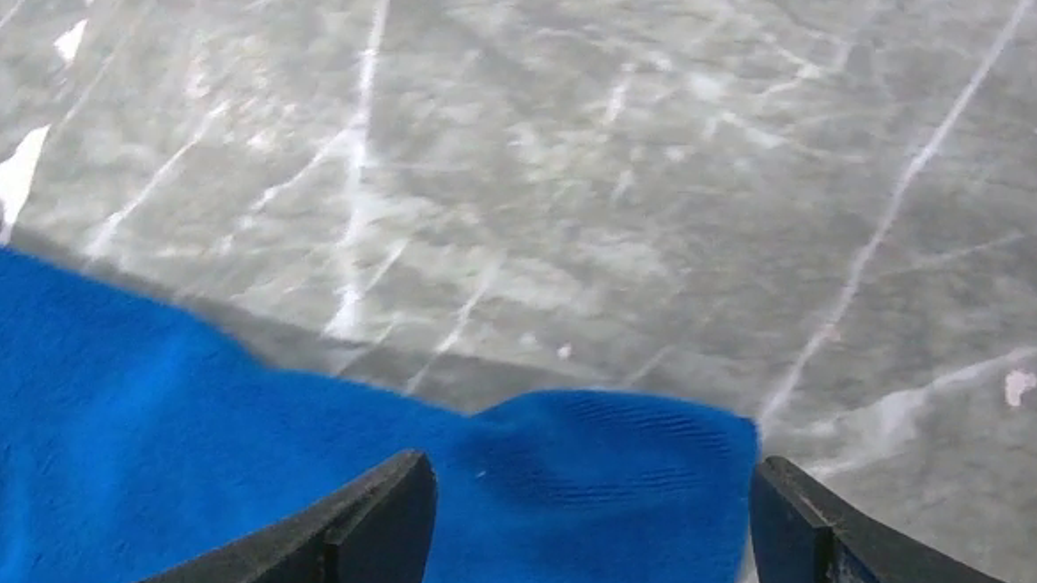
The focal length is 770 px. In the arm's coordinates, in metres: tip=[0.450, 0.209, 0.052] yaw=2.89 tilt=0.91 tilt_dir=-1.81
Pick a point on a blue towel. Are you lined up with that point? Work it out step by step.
Blue towel: at (87, 443)
Going straight down, the gripper lands at: (600, 462)
Offset right in the picture: about -0.126 m
Offset up in the picture: about 0.005 m
Picture right, in the arm's axes = (cos(yaw), sin(yaw)) = (cos(2.89), sin(2.89)) = (-0.969, 0.249)
Picture up, in the arm's axes = (-sin(yaw), cos(yaw)) = (-0.249, -0.969)
Move = offset right * picture right + offset up * picture up = -0.126 * (-0.969, 0.249) + 0.005 * (-0.249, -0.969) = (0.121, -0.036) m
Goal = tip + move = (0.450, 0.209) + (0.121, -0.036) = (0.571, 0.173) m
Distance to move = sqrt(0.121^2 + (-0.036)^2) = 0.126 m
Lined up (within 0.02 m)? 0.126 >= 0.02, so no
